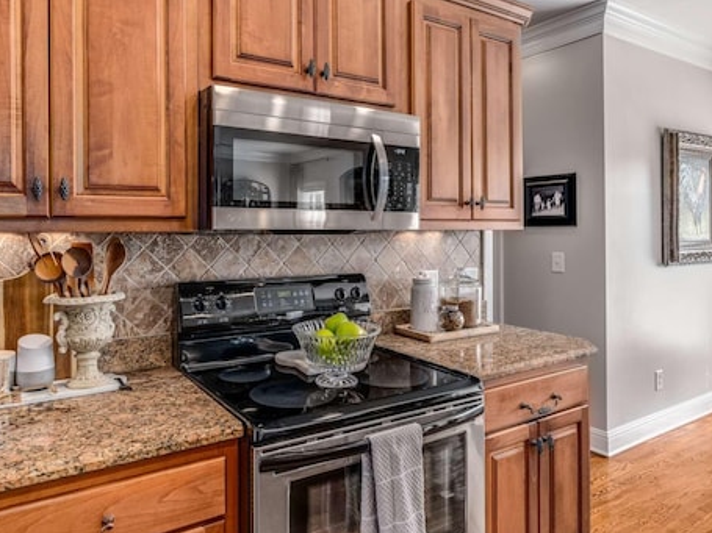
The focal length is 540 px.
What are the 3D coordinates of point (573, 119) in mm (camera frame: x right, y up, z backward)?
(1361, 933, -3502)

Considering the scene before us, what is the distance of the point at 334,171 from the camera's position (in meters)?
1.77

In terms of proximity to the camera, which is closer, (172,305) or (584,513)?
(172,305)

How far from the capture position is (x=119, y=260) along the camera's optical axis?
1.64 metres

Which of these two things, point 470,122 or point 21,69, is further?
point 470,122

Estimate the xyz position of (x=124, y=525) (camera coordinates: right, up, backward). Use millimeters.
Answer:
(-500, -557, -1169)

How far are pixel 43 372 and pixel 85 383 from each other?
0.43 feet

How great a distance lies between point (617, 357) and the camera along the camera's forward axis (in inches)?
137

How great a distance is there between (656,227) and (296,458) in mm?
3287

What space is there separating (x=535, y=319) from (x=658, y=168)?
1.29 m

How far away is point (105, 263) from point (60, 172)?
366mm

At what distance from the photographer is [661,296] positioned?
380 centimetres

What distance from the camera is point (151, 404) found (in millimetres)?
1443

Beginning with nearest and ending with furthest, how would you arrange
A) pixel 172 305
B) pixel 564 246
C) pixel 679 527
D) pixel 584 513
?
pixel 172 305 → pixel 584 513 → pixel 679 527 → pixel 564 246

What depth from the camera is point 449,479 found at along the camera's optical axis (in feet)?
5.56

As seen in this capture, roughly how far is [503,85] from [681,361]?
273 cm

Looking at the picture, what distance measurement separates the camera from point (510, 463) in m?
1.90

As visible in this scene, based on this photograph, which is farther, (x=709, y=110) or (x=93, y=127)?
(x=709, y=110)

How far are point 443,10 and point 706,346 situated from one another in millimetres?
3469

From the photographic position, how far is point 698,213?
13.4ft

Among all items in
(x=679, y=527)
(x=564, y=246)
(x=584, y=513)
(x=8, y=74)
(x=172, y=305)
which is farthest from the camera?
(x=564, y=246)

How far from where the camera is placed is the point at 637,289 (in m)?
3.62

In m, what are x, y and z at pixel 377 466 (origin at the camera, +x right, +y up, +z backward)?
(0.05, -0.52, -1.47)
